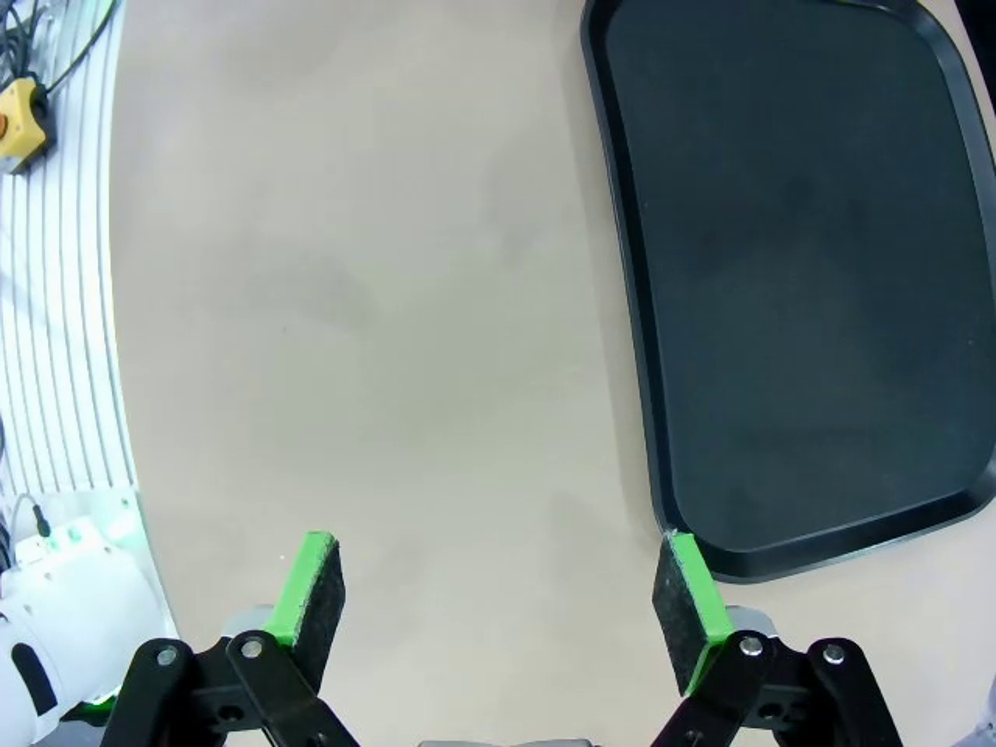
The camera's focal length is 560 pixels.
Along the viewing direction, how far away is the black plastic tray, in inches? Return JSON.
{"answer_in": 10.3}
